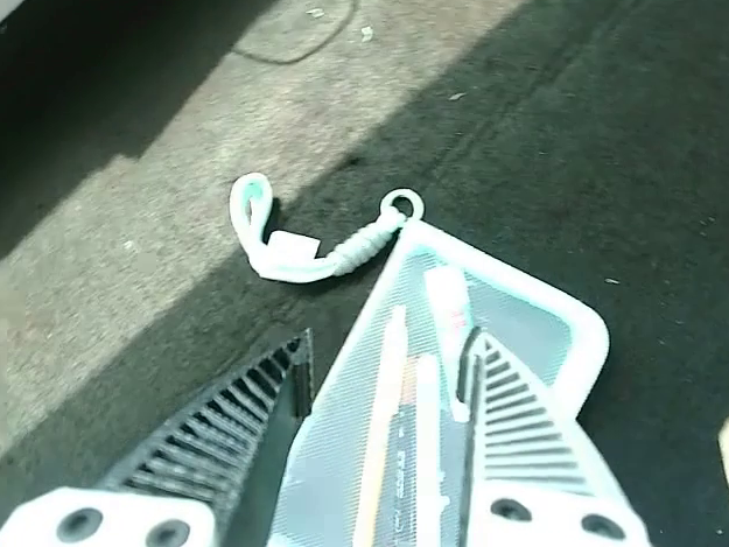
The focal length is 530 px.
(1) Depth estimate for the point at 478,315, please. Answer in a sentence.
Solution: From where the picture was taken, the point at 478,315 is about 288 millimetres away.
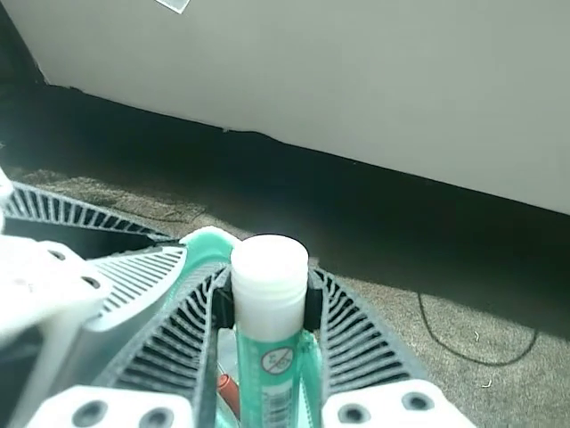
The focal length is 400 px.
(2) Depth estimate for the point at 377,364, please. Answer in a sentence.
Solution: From where the picture was taken, the point at 377,364 is about 89 millimetres away.
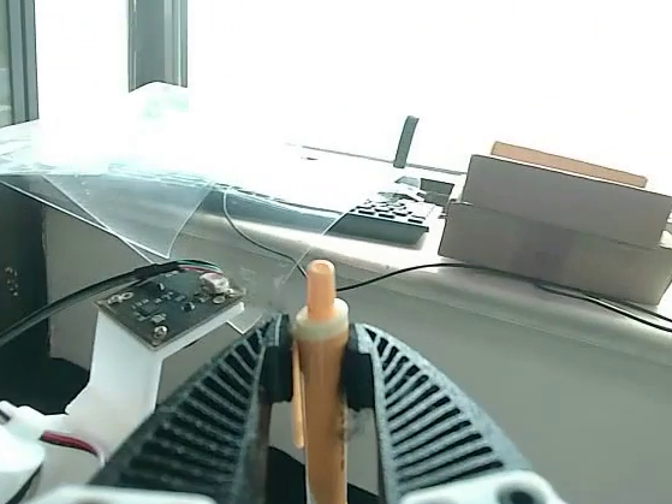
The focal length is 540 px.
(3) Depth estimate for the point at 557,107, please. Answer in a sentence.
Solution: From where the picture was taken, the point at 557,107 is about 689 millimetres away.
